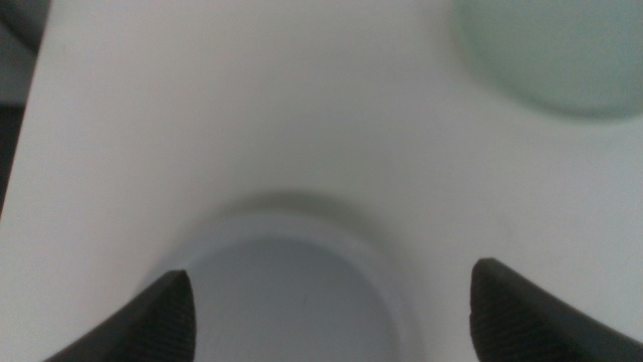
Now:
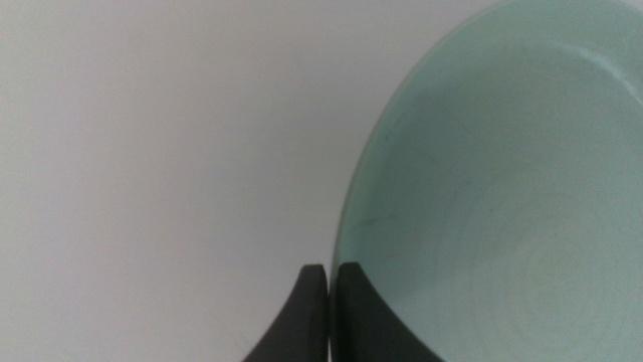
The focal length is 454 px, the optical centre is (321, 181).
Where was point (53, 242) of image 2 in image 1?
[346, 103]
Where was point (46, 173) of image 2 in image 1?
[345, 49]
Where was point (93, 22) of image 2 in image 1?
out of view
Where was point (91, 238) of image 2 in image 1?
[376, 106]
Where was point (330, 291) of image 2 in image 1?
on the gripper
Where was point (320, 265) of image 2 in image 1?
on the gripper
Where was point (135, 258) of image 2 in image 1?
[409, 129]
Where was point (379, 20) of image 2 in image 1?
out of view
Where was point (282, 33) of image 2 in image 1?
out of view
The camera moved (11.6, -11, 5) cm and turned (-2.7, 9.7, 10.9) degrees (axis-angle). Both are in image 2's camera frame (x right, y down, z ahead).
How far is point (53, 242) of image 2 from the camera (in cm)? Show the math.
Same point in image 1: (346, 103)
Lens distortion: small
Without the rotation = (346, 103) rotated by (2.7, -9.7, -10.9) degrees = (252, 84)
Parallax in x = 252 − 53 = 199 px
Pixels from centre = 252 − 321 = -69 px
Depth = (focal length × move right − pixels from centre × move ahead) ÷ parallax = (454 × 11.6 − (-69) × 5) ÷ 199 = (5266.4 − (-345)) ÷ 199 = 5611.4 ÷ 199 = 28.2 cm
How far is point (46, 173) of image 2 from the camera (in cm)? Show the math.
Same point in image 1: (345, 49)
Lens distortion: small
Without the rotation = (345, 49) rotated by (2.7, -9.7, -10.9) degrees = (240, 29)
Parallax in x = 240 − 46 = 194 px
Pixels from centre = 240 − 321 = -81 px
Depth = (focal length × move right − pixels from centre × move ahead) ÷ parallax = (454 × 11.6 − (-81) × 5) ÷ 194 = (5266.4 − (-405)) ÷ 194 = 5671.4 ÷ 194 = 29.2 cm
